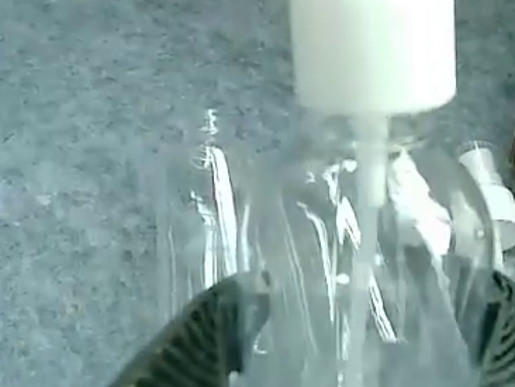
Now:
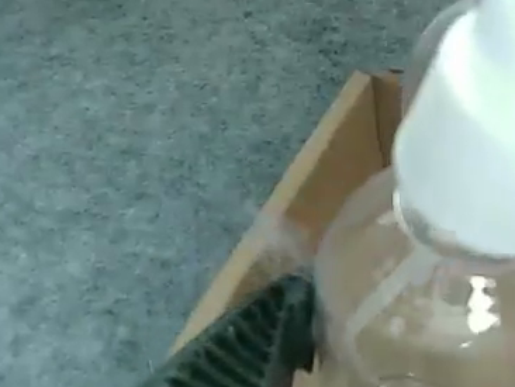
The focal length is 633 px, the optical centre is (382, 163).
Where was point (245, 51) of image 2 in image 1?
out of view
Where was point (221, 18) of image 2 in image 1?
out of view
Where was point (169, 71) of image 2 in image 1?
out of view
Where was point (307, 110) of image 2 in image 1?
out of view
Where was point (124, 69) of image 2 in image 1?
out of view
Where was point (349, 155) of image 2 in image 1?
out of view
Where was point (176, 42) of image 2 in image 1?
out of view
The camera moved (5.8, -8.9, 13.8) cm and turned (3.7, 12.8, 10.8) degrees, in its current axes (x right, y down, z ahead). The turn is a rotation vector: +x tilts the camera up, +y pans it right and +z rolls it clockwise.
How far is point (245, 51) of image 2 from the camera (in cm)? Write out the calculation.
Match in image 1: out of view, so can't triangulate
Estimated depth ≈ 25.3 cm
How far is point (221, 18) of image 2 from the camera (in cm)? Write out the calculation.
Match in image 1: out of view, so can't triangulate
Estimated depth ≈ 26.6 cm
